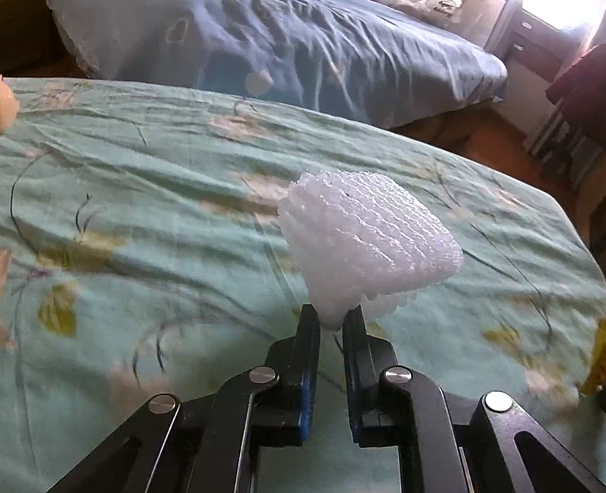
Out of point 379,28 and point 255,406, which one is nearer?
point 255,406

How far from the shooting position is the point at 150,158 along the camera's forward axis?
199 millimetres

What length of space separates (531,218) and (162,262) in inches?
12.76

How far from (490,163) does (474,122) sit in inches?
10.23

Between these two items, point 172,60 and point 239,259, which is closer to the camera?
point 239,259

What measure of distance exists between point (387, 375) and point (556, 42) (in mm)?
2777

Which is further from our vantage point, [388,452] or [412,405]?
[388,452]

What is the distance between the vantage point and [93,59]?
43.1cm

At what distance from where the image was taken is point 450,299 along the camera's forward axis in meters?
0.181

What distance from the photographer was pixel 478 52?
3.480ft

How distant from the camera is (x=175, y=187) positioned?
18.8 centimetres

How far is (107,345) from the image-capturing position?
4.65 inches

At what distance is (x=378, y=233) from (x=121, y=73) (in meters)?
0.416

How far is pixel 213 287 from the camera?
0.498 ft

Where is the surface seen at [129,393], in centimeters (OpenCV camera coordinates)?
(-7.0, 5.9, 10.8)

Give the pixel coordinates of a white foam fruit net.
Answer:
(369, 241)

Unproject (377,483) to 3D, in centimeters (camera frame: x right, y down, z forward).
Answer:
(2.8, 9.7, 10.6)

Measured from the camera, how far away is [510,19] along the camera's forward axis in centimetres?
120.1
